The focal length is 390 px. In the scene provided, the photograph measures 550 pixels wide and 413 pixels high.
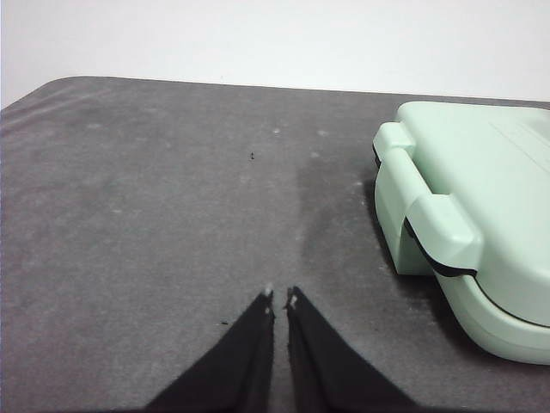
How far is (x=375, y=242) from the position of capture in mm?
339

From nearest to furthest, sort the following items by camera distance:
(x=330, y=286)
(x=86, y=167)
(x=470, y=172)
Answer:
(x=470, y=172) → (x=330, y=286) → (x=86, y=167)

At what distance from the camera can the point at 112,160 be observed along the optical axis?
17.14 inches

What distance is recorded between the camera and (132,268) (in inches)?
11.66

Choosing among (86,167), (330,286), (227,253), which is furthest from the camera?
(86,167)

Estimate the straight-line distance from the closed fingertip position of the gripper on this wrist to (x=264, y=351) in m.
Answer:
0.029

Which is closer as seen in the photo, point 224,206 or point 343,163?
point 224,206

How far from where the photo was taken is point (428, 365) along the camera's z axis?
0.241 metres

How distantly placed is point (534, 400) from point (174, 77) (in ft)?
2.161

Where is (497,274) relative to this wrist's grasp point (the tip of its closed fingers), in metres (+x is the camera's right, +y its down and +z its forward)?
(0.112, 0.006, 0.083)

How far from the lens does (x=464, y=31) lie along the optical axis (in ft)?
2.142

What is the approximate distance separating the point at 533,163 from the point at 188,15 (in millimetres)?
555

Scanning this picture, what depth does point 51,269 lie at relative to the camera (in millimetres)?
291

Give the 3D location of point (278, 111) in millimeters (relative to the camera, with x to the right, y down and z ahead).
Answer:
(-4, -145, 593)

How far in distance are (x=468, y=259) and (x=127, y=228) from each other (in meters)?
0.264

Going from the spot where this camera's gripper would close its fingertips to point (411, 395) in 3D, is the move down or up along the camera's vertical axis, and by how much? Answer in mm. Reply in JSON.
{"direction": "down", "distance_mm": 78}

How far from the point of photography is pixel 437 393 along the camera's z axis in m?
0.226

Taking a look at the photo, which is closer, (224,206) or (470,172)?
(470,172)

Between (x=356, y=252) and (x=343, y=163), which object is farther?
(x=343, y=163)

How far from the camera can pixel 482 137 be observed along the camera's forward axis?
315 millimetres

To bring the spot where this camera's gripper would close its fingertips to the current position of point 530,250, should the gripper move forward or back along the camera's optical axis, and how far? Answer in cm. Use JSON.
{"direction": "forward", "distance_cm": 7.7}

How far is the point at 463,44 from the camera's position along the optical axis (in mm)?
664

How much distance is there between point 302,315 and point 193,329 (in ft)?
0.573

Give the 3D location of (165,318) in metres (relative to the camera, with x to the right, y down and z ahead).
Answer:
(-0.077, 0.074, 0.260)

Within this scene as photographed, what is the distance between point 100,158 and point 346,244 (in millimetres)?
289

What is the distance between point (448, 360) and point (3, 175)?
0.434 meters

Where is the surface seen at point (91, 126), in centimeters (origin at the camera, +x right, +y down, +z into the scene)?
(-24.7, -10.5, 51.0)
